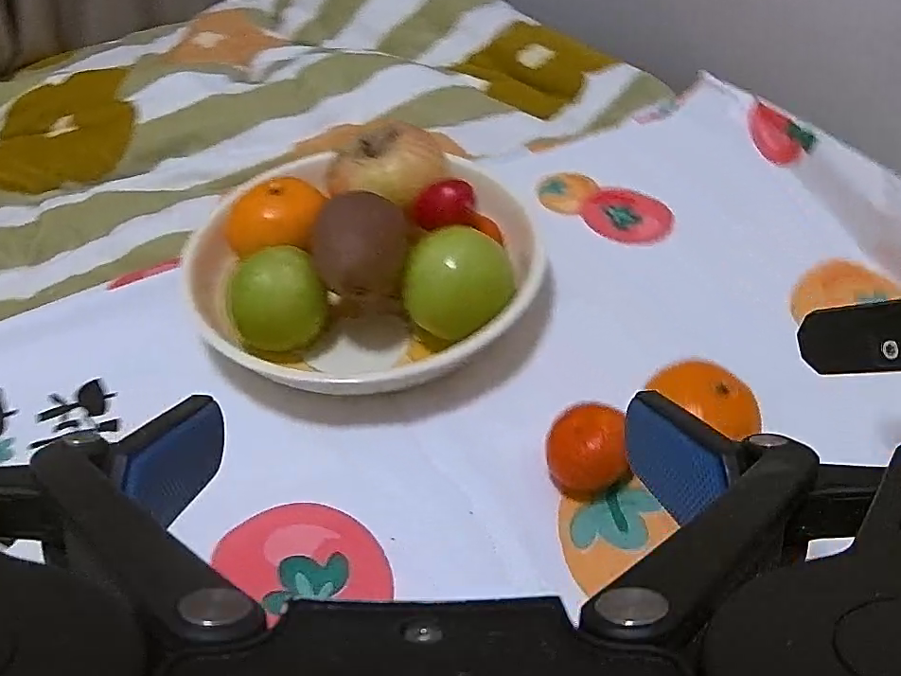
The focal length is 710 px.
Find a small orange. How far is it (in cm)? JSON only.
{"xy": [588, 452], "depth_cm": 27.6}
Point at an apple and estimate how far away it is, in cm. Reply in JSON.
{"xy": [457, 285], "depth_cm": 33.5}
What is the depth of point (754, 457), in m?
0.096
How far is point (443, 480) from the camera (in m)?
0.299
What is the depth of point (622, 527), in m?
0.272
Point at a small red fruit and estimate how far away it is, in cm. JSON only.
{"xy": [446, 204], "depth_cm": 36.1}
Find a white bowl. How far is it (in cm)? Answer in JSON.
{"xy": [425, 365], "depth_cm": 30.7}
